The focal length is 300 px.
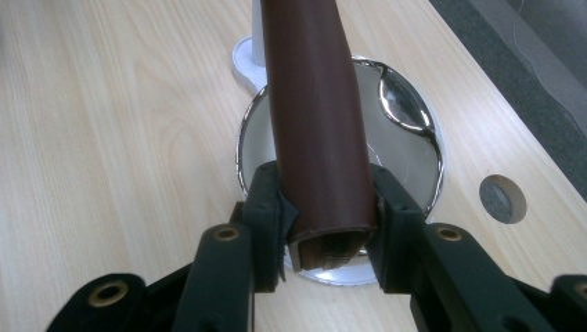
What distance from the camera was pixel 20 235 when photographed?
0.730 ft

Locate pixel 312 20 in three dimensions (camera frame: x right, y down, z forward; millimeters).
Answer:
(6, -44, 89)

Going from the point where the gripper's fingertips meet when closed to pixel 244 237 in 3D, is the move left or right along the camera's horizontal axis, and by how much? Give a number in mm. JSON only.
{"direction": "left", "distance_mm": 20}

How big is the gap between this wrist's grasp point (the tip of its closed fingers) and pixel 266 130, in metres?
0.094

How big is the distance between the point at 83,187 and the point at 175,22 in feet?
0.620

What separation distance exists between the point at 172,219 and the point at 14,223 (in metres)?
0.113

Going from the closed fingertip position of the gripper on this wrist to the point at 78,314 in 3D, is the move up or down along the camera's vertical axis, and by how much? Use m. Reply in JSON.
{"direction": "down", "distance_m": 0.019}

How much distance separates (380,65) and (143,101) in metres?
0.214

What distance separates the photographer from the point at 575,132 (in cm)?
125.3

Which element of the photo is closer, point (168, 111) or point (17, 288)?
point (17, 288)

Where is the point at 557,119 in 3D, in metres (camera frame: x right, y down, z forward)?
(1.121, -0.196, 1.266)

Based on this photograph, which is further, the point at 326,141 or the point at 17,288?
the point at 17,288

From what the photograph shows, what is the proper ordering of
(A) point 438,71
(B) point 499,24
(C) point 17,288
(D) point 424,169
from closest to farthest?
(D) point 424,169
(C) point 17,288
(A) point 438,71
(B) point 499,24

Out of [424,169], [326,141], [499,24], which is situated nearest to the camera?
[326,141]

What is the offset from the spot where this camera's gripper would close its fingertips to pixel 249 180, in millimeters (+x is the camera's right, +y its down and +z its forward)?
(-36, 3, 80)

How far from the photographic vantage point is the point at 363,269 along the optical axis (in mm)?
232

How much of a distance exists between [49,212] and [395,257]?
26.5cm

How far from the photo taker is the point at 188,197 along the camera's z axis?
25.0 centimetres

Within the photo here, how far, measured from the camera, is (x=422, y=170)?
0.176m

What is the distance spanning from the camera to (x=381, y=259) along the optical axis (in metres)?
0.079

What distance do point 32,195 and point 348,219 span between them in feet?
0.881

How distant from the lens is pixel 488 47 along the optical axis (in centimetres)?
136.6

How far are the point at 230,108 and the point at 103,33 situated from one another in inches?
5.97

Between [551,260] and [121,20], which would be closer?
[551,260]

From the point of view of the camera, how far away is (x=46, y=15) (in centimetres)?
29.6

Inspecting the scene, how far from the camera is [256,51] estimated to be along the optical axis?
28.1 centimetres

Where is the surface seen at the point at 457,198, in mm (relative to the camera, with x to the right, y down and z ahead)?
(157, 31, 285)
